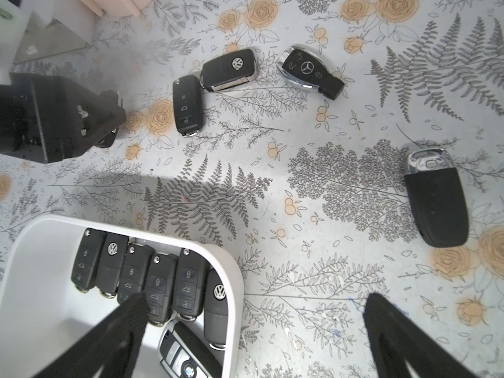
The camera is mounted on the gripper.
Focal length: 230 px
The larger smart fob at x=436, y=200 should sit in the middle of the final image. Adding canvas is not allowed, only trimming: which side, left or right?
left
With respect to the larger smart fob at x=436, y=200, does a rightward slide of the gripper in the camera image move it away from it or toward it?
toward it
